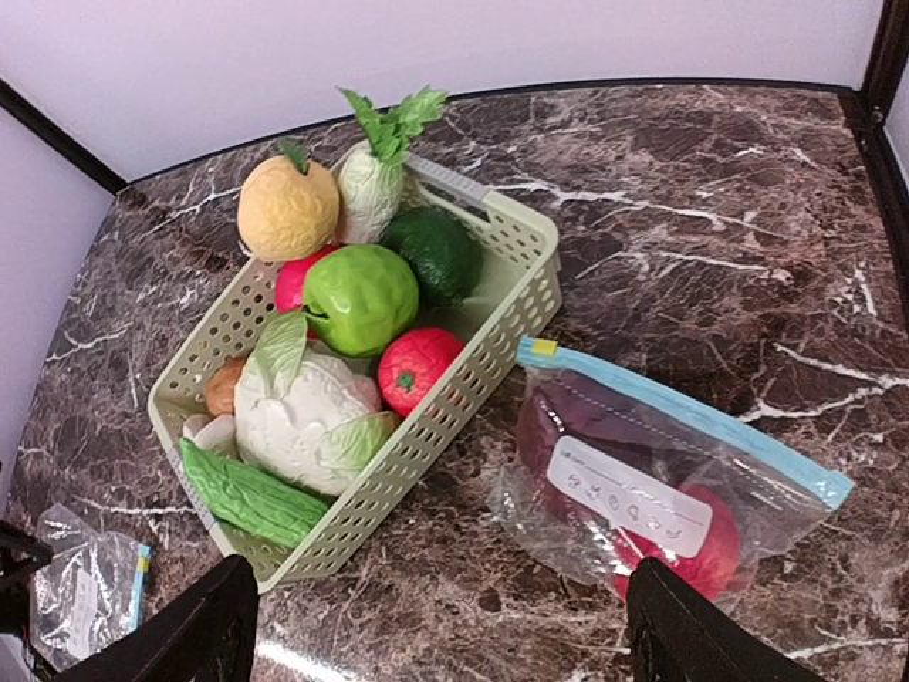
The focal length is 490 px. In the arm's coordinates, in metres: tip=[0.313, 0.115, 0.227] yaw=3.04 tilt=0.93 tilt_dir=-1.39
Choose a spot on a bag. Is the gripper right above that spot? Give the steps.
Bag: at (629, 472)
Where the gripper would land: (560, 562)
Offset right in the image ≈ 0.043 m
Offset up in the image ≈ 0.041 m
Image right, in the arm's axes = (cos(yaw), sin(yaw)) = (cos(3.04), sin(3.04)) = (-0.995, 0.101)
Image up, in the arm's axes = (-sin(yaw), cos(yaw)) = (-0.101, -0.995)
Move = offset right · image right + offset up · image up = 0.043 · (-0.995, 0.101) + 0.041 · (-0.101, -0.995) = (-0.047, -0.036) m
Goal = tip + move = (0.313, 0.115) + (-0.047, -0.036) = (0.266, 0.079) m
Length of the move = √((-0.047)² + (-0.036)²) = 0.059 m
Lined up (within 0.02 m)? 0.059 ≥ 0.02, so no
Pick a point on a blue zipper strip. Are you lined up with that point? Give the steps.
Blue zipper strip: at (825, 483)
Where the gripper would land: (560, 562)
Offset right in the image ≈ 0.140 m
Offset up in the image ≈ 0.019 m
Image right, in the arm's axes = (cos(yaw), sin(yaw)) = (cos(3.04), sin(3.04)) = (-0.995, 0.101)
Image up, in the arm's axes = (-sin(yaw), cos(yaw)) = (-0.101, -0.995)
Move = offset right · image right + offset up · image up = 0.140 · (-0.995, 0.101) + 0.019 · (-0.101, -0.995) = (-0.141, -0.005) m
Goal = tip + move = (0.313, 0.115) + (-0.141, -0.005) = (0.172, 0.110) m
Length of the move = √((-0.141)² + (-0.005)²) = 0.141 m
Lined up (within 0.02 m)? 0.141 ≥ 0.02, so no
